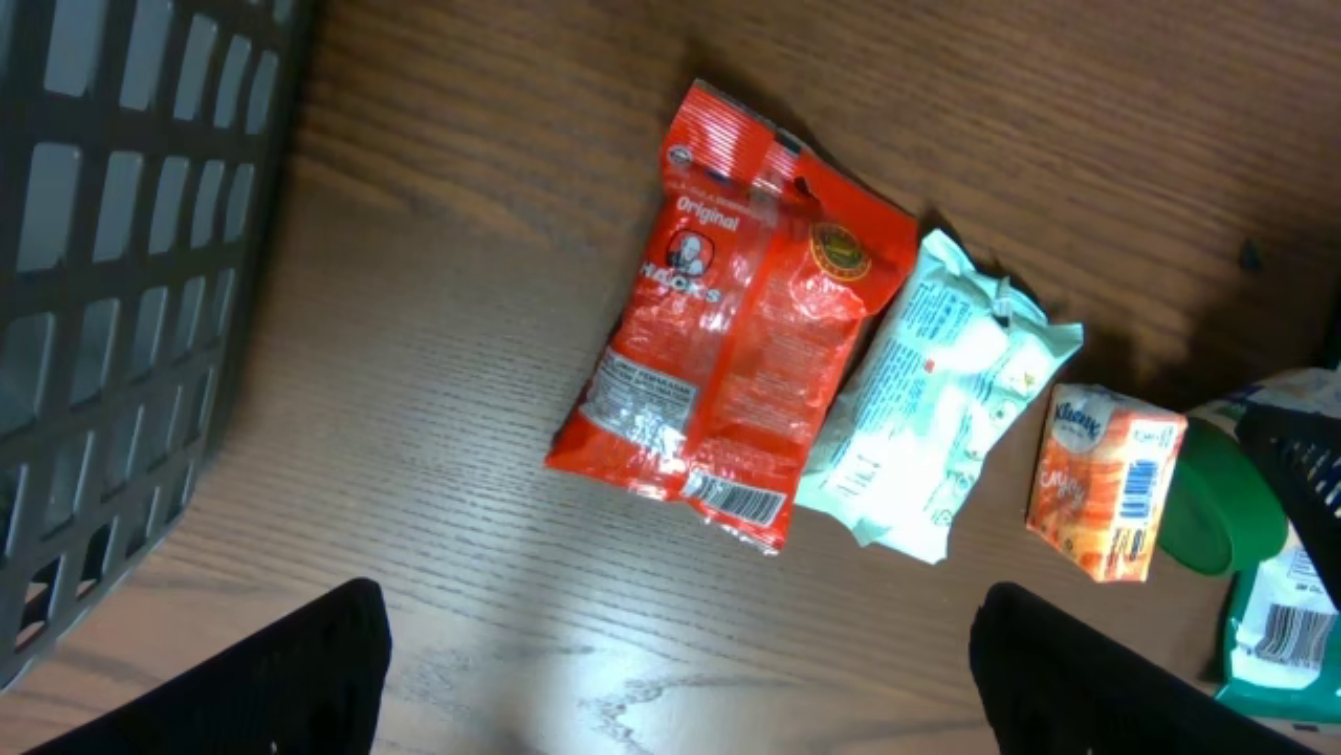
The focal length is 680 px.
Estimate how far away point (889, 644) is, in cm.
34.3
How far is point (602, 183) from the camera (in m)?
0.282
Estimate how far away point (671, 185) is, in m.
0.257
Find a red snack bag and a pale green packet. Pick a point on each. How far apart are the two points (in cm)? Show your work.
Red snack bag: at (780, 254), depth ≈ 26.0 cm
Pale green packet: at (966, 357), depth ≈ 28.4 cm
Difference in the image plane ≈ 9.0 cm
Depth difference = 28.4 - 26.0 = 2.4 cm
Straight-line distance = sqrt(difference in the image plane^2 + depth difference^2) = sqrt(9.0^2 + 2.4^2) = 9.3 cm
